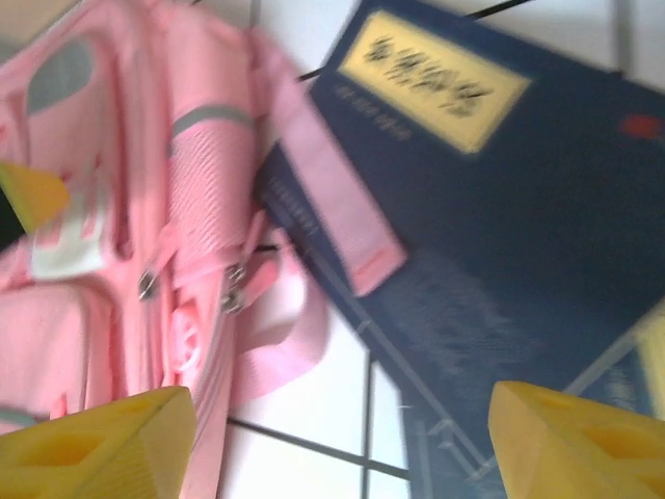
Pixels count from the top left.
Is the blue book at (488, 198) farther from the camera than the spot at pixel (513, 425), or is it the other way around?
blue book at (488, 198)
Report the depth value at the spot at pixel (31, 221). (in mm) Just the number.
179
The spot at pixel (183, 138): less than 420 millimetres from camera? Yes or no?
yes
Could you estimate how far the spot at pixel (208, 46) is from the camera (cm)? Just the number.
22.6
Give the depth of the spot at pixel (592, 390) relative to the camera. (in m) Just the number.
0.128
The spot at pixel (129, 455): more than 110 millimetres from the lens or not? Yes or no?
no
